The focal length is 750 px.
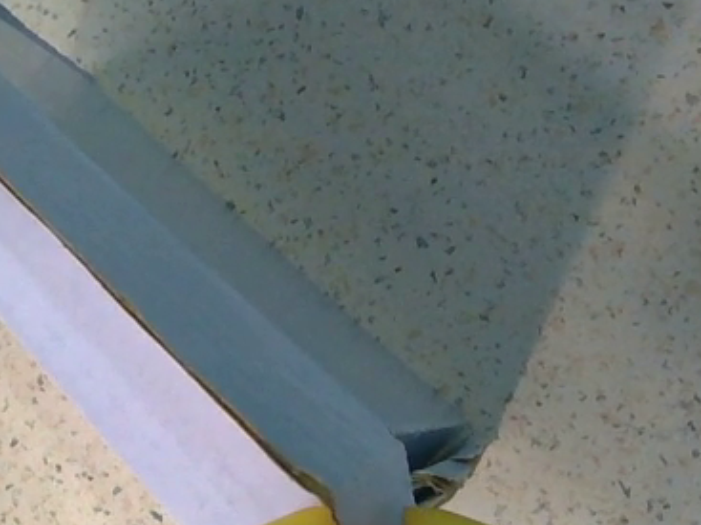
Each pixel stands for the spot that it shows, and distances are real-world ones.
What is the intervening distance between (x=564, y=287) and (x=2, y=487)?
0.703 feet

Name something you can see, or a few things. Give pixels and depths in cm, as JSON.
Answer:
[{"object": "box", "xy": [130, 317], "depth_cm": 10.7}]

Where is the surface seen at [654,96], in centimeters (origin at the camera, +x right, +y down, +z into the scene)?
(9.5, -5.2, 23.3)

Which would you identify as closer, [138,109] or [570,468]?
[570,468]

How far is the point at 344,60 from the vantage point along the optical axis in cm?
26.5

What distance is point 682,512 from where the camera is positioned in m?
0.213

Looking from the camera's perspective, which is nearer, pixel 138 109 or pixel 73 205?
pixel 73 205

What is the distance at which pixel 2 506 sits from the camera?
275mm

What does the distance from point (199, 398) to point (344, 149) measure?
6.65 inches

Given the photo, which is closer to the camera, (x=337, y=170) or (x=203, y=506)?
(x=203, y=506)

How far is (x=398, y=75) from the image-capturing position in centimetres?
25.8

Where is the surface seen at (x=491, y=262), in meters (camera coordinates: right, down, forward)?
(0.045, 0.000, 0.239)

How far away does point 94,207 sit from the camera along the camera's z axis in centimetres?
12.3

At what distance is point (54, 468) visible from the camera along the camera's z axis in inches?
10.70

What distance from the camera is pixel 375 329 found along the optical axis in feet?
0.809

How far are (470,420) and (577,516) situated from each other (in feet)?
0.137

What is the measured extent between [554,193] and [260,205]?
10.1 cm

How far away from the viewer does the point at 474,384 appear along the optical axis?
0.770 ft
